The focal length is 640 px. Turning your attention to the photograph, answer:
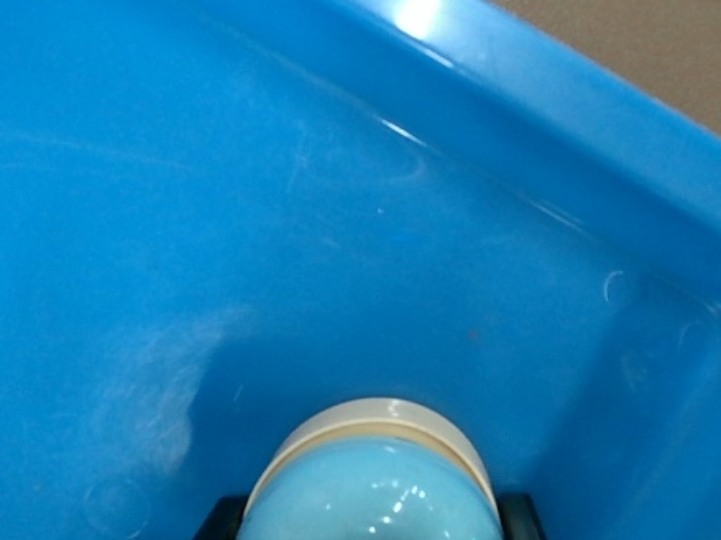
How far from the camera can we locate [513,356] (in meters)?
0.147

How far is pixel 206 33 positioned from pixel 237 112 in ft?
0.061

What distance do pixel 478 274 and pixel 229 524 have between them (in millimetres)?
79

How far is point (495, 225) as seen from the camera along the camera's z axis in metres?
0.145

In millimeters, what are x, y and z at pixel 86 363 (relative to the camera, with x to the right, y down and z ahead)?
(-66, 23, 158)

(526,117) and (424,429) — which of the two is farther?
(424,429)

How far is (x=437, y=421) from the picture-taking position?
0.474 ft

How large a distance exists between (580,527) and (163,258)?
0.120 meters

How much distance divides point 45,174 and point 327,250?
0.068m

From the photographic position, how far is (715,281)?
12.9 centimetres

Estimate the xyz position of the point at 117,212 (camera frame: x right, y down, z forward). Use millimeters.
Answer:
(-56, -13, 154)

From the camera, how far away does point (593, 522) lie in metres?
0.149

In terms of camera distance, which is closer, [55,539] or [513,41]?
[513,41]

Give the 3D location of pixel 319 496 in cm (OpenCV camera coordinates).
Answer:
(-0.8, 4.4, 12.2)

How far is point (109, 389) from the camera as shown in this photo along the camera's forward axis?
158 mm

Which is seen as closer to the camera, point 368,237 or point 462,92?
point 462,92

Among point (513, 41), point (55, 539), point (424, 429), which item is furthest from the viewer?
point (55, 539)

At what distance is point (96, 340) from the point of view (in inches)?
6.19

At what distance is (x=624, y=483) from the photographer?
0.147m

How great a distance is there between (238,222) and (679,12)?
0.367ft

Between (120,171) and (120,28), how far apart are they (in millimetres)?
32

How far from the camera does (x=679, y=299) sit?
14.1 centimetres

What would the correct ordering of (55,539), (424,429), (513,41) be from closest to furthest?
(513,41) → (424,429) → (55,539)
